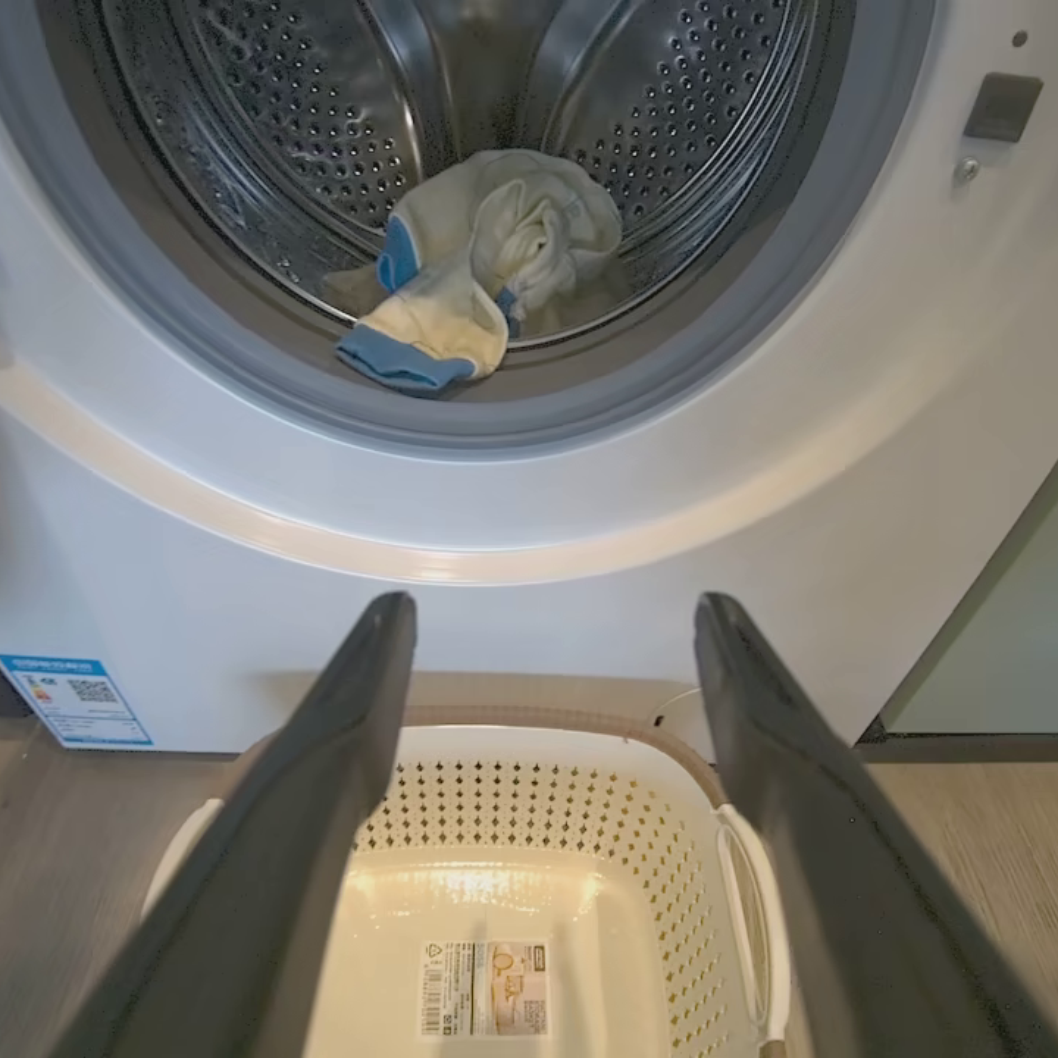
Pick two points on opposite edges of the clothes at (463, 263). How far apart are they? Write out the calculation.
Actual span ~ 10.2 cm
Edge pixels: (401, 199), (520, 323)
Apparent span = sqrt((520 - 401)**2 + (323 - 199)**2) = 172 px
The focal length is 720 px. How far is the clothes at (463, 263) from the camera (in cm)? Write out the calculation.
Depth = focal length * actual span / apparent span = 720 * 10.2 / 172 = 42.7 cm
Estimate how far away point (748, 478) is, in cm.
37.0
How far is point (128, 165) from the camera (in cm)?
29.2
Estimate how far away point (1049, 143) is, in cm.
26.0
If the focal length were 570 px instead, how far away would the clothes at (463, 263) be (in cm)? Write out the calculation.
Depth = focal length * actual span / apparent span = 570 * 10.2 / 172 = 33.8 cm
